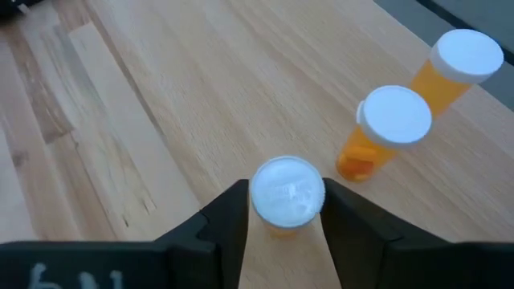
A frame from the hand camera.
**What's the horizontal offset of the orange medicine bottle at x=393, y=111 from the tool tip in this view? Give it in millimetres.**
Right by 41 mm.

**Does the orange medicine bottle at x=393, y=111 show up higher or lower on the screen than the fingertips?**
Higher.

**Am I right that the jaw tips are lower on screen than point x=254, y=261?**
No.

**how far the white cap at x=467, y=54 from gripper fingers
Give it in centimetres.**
Approximately 9.7 cm.

